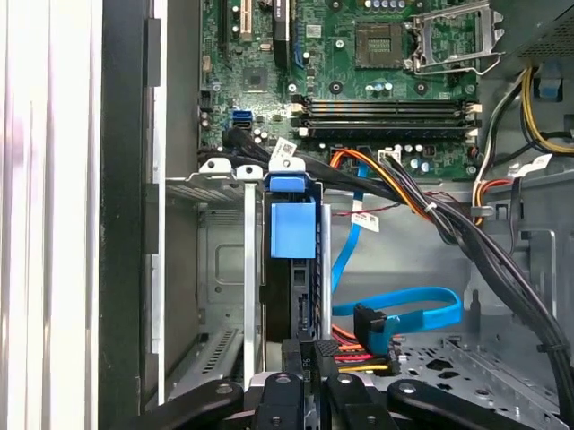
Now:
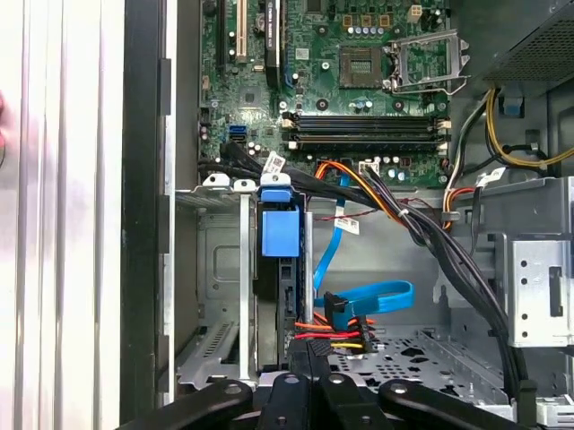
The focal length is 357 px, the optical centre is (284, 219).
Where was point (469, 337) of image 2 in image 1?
[502, 347]
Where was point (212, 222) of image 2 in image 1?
[214, 219]
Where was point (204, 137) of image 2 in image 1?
[205, 124]
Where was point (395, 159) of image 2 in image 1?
[418, 148]
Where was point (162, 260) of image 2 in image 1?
[150, 262]
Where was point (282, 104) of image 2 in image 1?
[292, 87]
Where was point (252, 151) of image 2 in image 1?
[258, 139]
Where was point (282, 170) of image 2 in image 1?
[293, 156]
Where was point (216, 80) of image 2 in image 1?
[218, 60]
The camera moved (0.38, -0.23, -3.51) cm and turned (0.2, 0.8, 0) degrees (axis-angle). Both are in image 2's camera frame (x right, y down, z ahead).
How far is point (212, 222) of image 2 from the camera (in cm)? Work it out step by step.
Same point in image 1: (214, 219)
Lens distortion: small
With the camera's turn undone = (214, 219) rotated by (-0.2, -0.8, 0) degrees = (209, 220)
Parallax in x = 209 - 212 = -3 px, too small to triangulate
Depth ≈ 36.0 cm
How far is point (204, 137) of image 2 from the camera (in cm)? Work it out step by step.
Same point in image 1: (205, 124)
Lens distortion: small
With the camera's turn undone = (205, 124) rotated by (-0.2, -0.8, 0) degrees = (200, 125)
Parallax in y = 125 - 137 = -12 px
Pixels from centre = 125 - 219 = -94 px
Depth = (focal length × move down - pixels from centre × move ahead) / parallax = (357 × (-0.23) - (-94) × (-3.51)) / (-12) = (-82.11 - 329.94) / (-12) = -412.05 / (-12) = 34.3 cm
